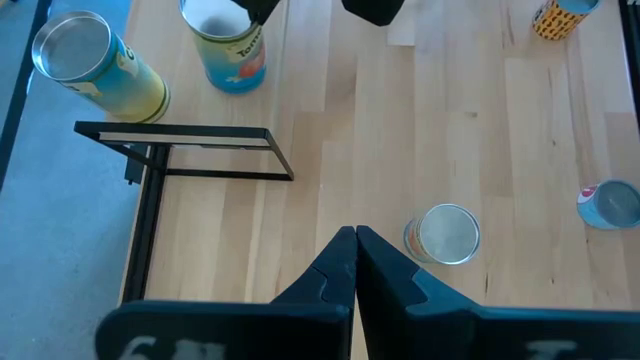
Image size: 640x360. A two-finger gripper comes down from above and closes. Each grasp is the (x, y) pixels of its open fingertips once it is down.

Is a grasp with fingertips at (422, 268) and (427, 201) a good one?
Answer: Yes

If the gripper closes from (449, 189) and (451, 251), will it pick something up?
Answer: No

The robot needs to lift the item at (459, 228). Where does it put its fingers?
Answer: [[430, 200], [451, 272]]

